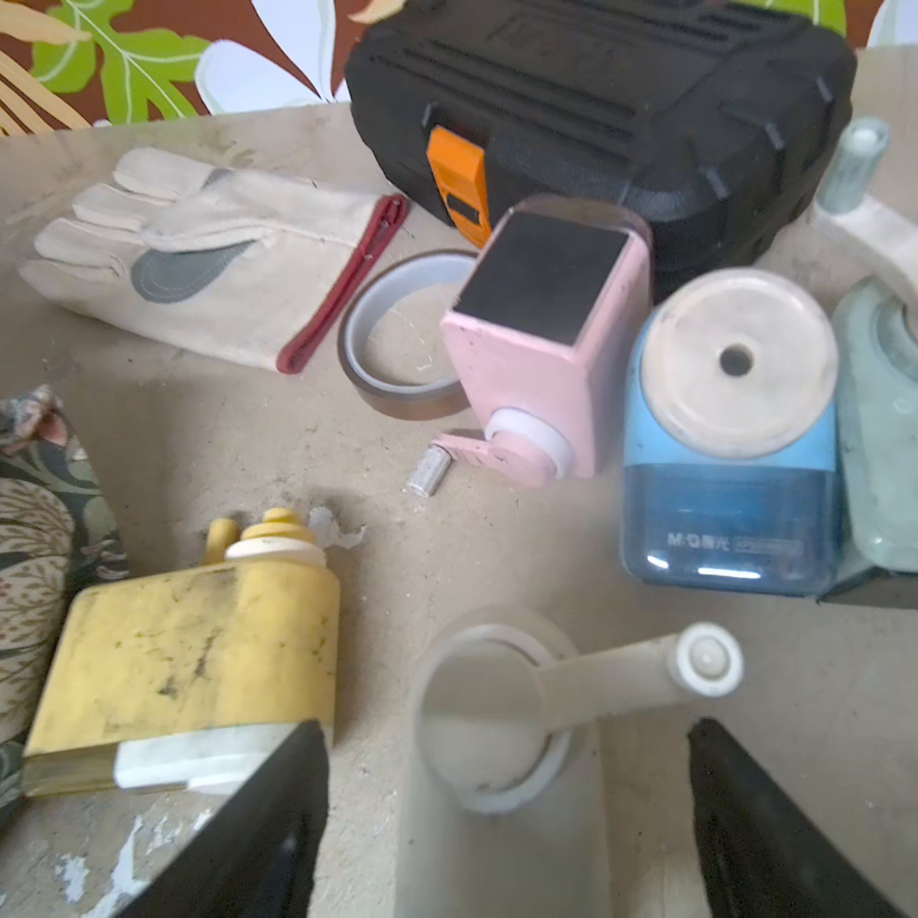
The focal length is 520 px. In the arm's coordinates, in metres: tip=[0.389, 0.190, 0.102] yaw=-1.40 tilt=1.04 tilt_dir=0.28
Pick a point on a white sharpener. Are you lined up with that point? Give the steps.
White sharpener: at (504, 793)
Spot straight below the gripper: (517, 756)
Offset right in the picture ≈ -0.003 m
Offset up in the picture ≈ -0.006 m
Picture right, in the arm's axes = (cos(yaw), sin(yaw)) = (cos(-1.40), sin(-1.40)) = (0.170, -0.985)
Picture up, in the arm's axes = (-sin(yaw), cos(yaw)) = (0.985, 0.170)
Move = offset right * picture right + offset up * picture up = -0.003 * (0.170, -0.985) + (-0.006) * (0.985, 0.170) = (-0.006, 0.002) m
Goal = tip + move = (0.389, 0.190) + (-0.006, 0.002) = (0.383, 0.192) m
Distance to move = sqrt((-0.006)^2 + 0.002^2) = 0.006 m
Lined up (within 0.02 m)? 0.006 < 0.02, so yes
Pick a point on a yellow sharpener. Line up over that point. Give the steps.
Yellow sharpener: at (194, 659)
Spot straight below the gripper: (517, 756)
Offset right in the picture ≈ -0.104 m
Offset up in the picture ≈ 0.027 m
Picture right, in the arm's axes = (cos(yaw), sin(yaw)) = (cos(-1.40), sin(-1.40)) = (0.170, -0.985)
Picture up, in the arm's axes = (-sin(yaw), cos(yaw)) = (0.985, 0.170)
Move = offset right * picture right + offset up * picture up = -0.104 * (0.170, -0.985) + 0.027 * (0.985, 0.170) = (0.009, 0.107) m
Goal = tip + move = (0.389, 0.190) + (0.009, 0.107) = (0.398, 0.297) m
Distance to move = sqrt(0.009^2 + 0.107^2) = 0.107 m
Lined up already (within 0.02 m)? 0.107 >= 0.02, so no
